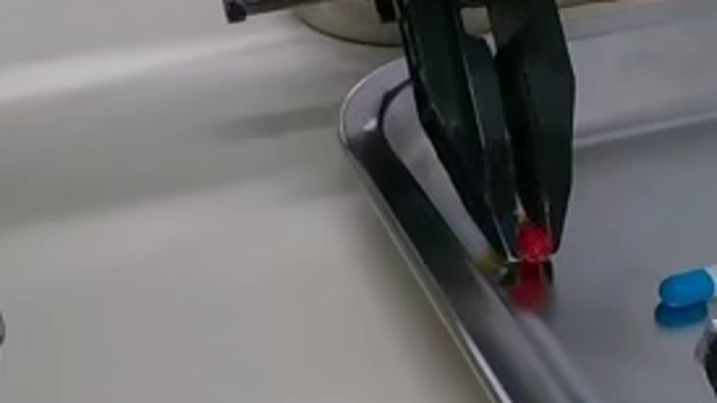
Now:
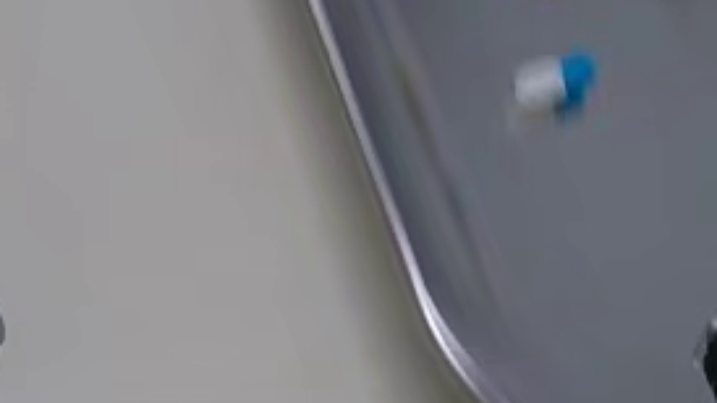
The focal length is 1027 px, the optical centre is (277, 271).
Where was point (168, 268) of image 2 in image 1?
out of view
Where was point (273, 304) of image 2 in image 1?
out of view
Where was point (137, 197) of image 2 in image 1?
out of view
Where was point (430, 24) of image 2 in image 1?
out of view
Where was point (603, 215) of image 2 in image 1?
out of view
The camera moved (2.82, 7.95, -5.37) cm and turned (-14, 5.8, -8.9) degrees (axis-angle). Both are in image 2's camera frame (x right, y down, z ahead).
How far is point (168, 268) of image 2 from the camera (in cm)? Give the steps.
Same point in image 1: out of view, so can't triangulate
Estimated depth ≈ 19.0 cm
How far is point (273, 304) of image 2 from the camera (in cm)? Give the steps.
Same point in image 1: out of view, so can't triangulate
Estimated depth ≈ 18.7 cm
